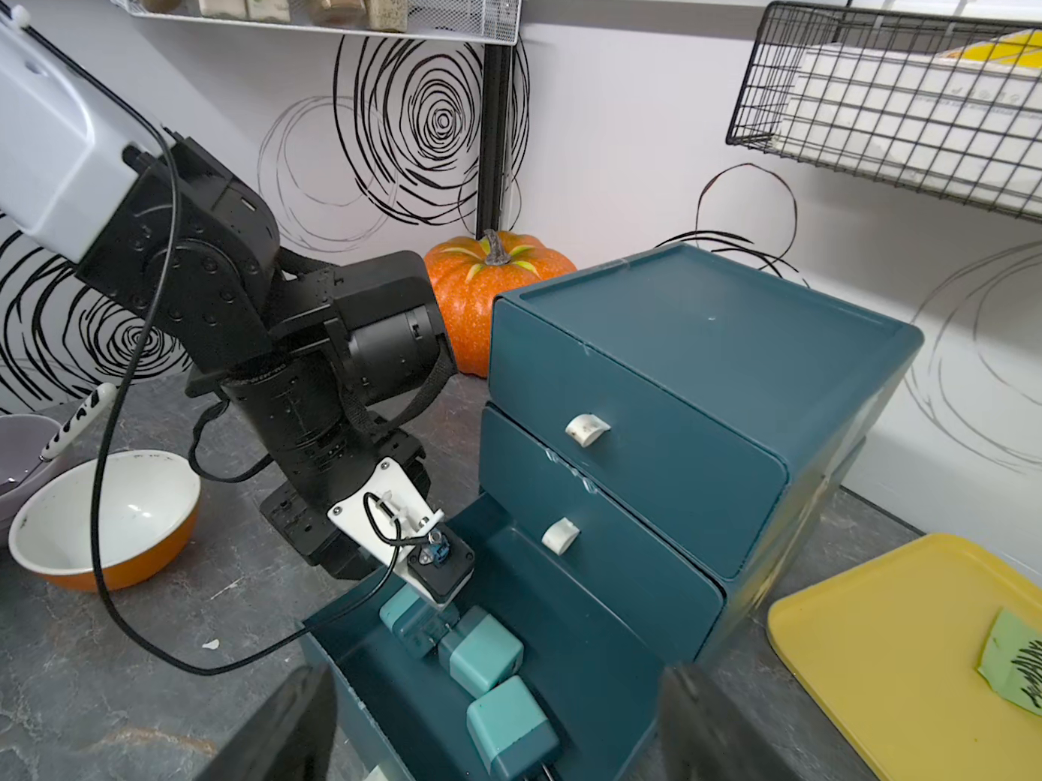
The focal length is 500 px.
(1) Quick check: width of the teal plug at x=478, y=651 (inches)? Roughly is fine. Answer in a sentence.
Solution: The teal plug at x=478, y=651 is roughly 2 in across.
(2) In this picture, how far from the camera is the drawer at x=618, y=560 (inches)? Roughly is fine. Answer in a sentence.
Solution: The z-distance from the camera to the drawer at x=618, y=560 is 12 in.
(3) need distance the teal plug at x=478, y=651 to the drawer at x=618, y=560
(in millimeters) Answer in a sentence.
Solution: A straight line from the teal plug at x=478, y=651 to the drawer at x=618, y=560 would be 116 mm long.
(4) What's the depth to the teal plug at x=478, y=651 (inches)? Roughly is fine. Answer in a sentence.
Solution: Measured from the camera, the teal plug at x=478, y=651 is 13 in away.
